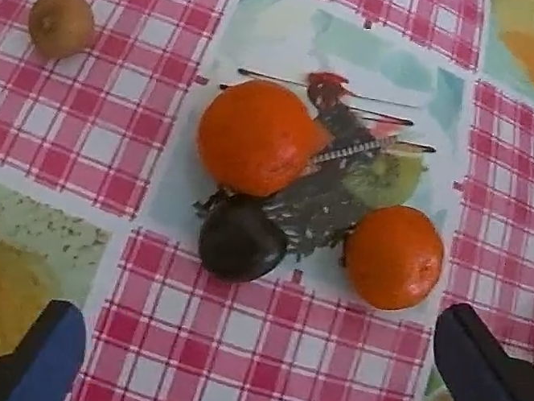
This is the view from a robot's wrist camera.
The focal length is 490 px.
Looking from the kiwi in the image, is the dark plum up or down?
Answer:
Down
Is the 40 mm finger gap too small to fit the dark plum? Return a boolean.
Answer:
False
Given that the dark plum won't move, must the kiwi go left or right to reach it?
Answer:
Right
